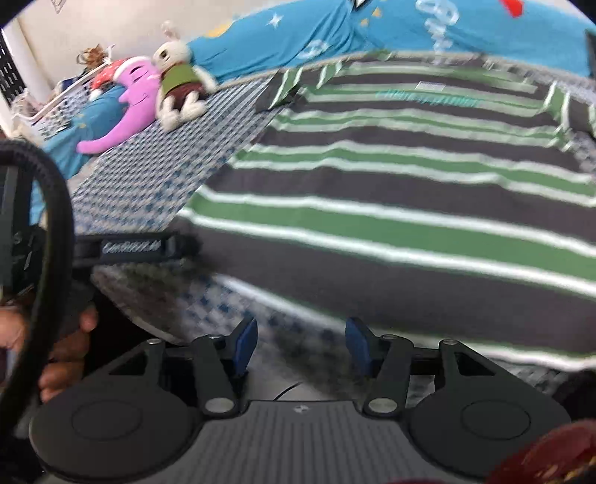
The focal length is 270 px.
Which of the point at (207, 127) and the point at (96, 156) is at the greater distance from the camera? Tell me briefly.
Answer: the point at (96, 156)
How far is the point at (414, 44) from me, looking through this camera, in cm? Round it. Tell me briefly.
Answer: It's 41 cm away.
How far is the point at (310, 68) from me, looking through this camera, in cm? Round it. Tell me briefly.
Answer: Roughly 50 cm.
